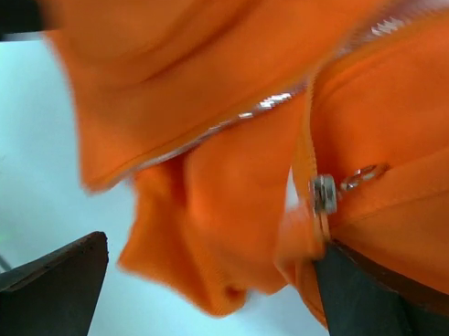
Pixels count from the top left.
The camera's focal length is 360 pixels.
**Question:** Follow the gripper's pointing line: does it get within 2 inches of the zipper teeth near (x=276, y=99)?
1) Yes
2) No
**Answer:** 1) Yes

